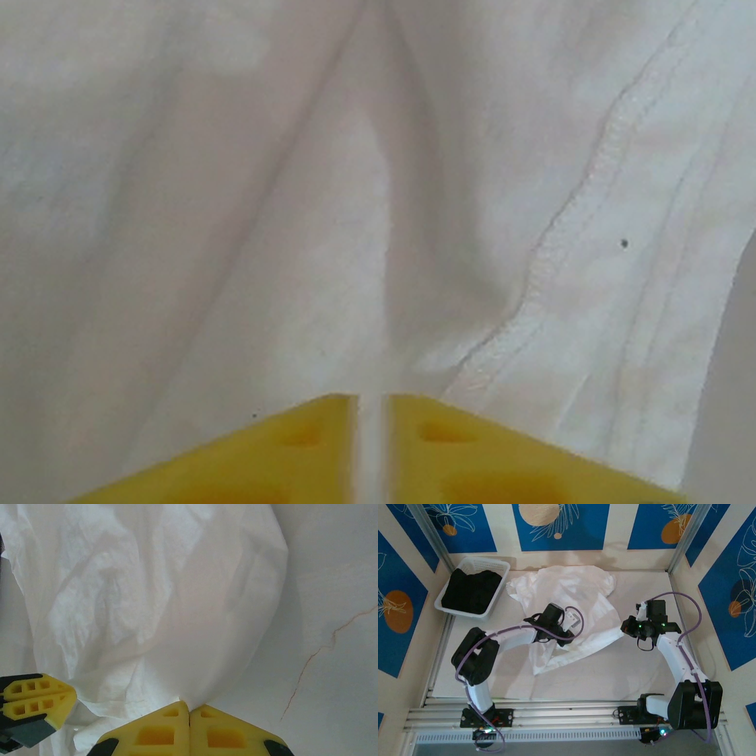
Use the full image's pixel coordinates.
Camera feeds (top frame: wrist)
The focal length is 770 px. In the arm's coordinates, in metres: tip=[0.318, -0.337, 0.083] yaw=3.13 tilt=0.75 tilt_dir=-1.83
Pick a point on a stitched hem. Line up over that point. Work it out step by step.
Stitched hem: at (591, 170)
Going straight down, the gripper lands at: (305, 408)
Gap right in the image ~ 0.049 m
Gap up in the image ~ 0.044 m
Image right, in the arm's axes = (cos(yaw), sin(yaw)) = (cos(3.13), sin(3.13)) = (-1.000, 0.012)
Image up, in the arm's axes = (-sin(yaw), cos(yaw)) = (-0.012, -1.000)
Move = gap right * image right + gap up * image up = 0.049 * (-1.000, 0.012) + 0.044 * (-0.012, -1.000) = (-0.050, -0.043) m
Target = tip + move = (0.318, -0.337) + (-0.050, -0.043) = (0.268, -0.380) m
Length of the move = sqrt((-0.050)**2 + (-0.043)**2) = 0.066 m
Already lined up (within 0.02 m)? 0.066 >= 0.02, so no
